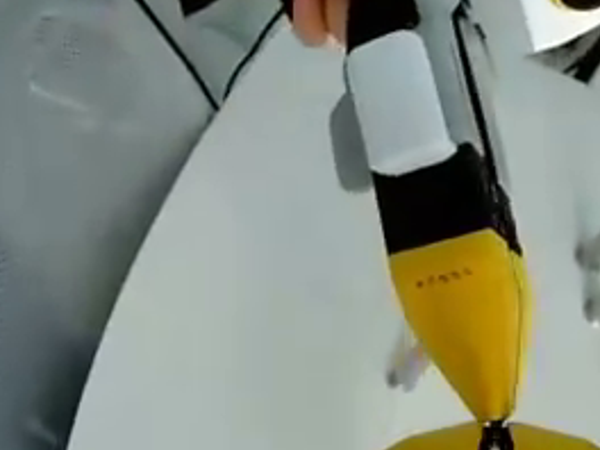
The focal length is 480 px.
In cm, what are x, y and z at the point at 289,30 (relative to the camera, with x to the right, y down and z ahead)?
(-2.0, -19.2, 46.2)

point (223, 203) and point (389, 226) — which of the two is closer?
point (389, 226)

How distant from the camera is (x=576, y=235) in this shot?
13.99 inches

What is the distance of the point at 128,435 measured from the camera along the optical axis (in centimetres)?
22.9

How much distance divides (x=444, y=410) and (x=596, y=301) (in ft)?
0.50

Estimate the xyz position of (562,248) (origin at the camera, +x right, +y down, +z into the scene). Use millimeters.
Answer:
(207, 20, 343)

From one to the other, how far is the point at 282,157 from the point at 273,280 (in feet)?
0.34

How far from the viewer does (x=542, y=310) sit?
12.08 inches

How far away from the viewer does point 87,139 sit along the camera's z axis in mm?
280

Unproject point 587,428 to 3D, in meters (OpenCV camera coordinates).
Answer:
(0.175, 0.137, 0.252)

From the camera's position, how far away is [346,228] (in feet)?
1.07

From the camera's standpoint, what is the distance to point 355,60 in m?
0.11

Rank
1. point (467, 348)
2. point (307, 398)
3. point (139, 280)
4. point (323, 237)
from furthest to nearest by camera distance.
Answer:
point (323, 237), point (139, 280), point (307, 398), point (467, 348)

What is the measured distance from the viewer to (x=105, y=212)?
0.30 metres

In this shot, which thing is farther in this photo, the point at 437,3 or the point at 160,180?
the point at 160,180

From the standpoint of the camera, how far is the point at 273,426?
24.3 cm

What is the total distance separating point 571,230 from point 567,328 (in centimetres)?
10.0

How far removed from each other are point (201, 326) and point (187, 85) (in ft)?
0.58

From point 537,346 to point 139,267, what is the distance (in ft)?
0.86

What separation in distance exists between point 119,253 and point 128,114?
8.9 centimetres

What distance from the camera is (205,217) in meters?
0.32

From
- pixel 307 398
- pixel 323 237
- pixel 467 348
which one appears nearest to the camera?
pixel 467 348

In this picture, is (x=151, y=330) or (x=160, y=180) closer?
(x=151, y=330)
